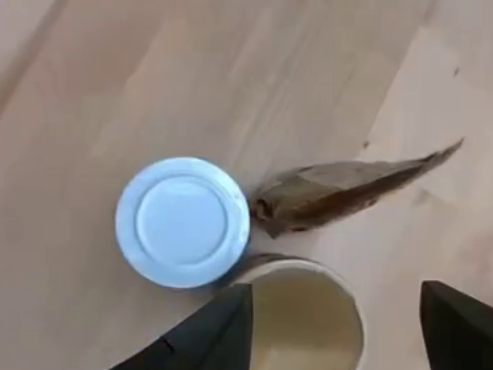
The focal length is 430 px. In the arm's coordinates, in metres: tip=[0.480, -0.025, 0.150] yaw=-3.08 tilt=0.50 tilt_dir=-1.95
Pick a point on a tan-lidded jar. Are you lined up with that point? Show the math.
Tan-lidded jar: at (295, 334)
Where the gripper would land: (297, 290)
Offset right in the image ≈ 0.001 m
Offset up in the image ≈ -0.017 m
Image right, in the arm's axes = (cos(yaw), sin(yaw)) = (cos(-3.08), sin(-3.08)) = (-0.998, -0.062)
Image up, in the arm's axes = (-sin(yaw), cos(yaw)) = (0.062, -0.998)
Move = offset right * image right + offset up * image up = 0.001 * (-0.998, -0.062) + (-0.017) * (0.062, -0.998) = (-0.002, 0.017) m
New position = tip + move = (0.480, -0.025) + (-0.002, 0.017) = (0.478, -0.008) m
Distance to move = sqrt((-0.002)^2 + 0.017^2) = 0.017 m
Lined up (within 0.02 m)? 0.017 < 0.02, so yes
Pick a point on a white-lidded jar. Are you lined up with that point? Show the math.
White-lidded jar: at (183, 222)
Where the gripper would land: (297, 290)
Offset right in the image ≈ -0.039 m
Offset up in the image ≈ 0.022 m
Image right, in the arm's axes = (cos(yaw), sin(yaw)) = (cos(-3.08), sin(-3.08)) = (-0.998, -0.062)
Image up, in the arm's axes = (-sin(yaw), cos(yaw)) = (0.062, -0.998)
Move = offset right * image right + offset up * image up = -0.039 * (-0.998, -0.062) + 0.022 * (0.062, -0.998) = (0.040, -0.020) m
New position = tip + move = (0.480, -0.025) + (0.040, -0.020) = (0.520, -0.045) m
Distance to move = sqrt(0.040^2 + (-0.020)^2) = 0.045 m
Lined up (within 0.02 m)? 0.045 >= 0.02, so no
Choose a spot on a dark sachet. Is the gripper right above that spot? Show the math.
Dark sachet: at (352, 186)
Where the gripper would land: (297, 290)
Offset right in the image ≈ 0.022 m
Offset up in the image ≈ 0.038 m
Image right, in the arm's axes = (cos(yaw), sin(yaw)) = (cos(-3.08), sin(-3.08)) = (-0.998, -0.062)
Image up, in the arm's axes = (-sin(yaw), cos(yaw)) = (0.062, -0.998)
Move = offset right * image right + offset up * image up = 0.022 * (-0.998, -0.062) + 0.038 * (0.062, -0.998) = (-0.020, -0.039) m
New position = tip + move = (0.480, -0.025) + (-0.020, -0.039) = (0.460, -0.064) m
Distance to move = sqrt((-0.020)^2 + (-0.039)^2) = 0.044 m
Lined up (within 0.02 m)? 0.044 >= 0.02, so no
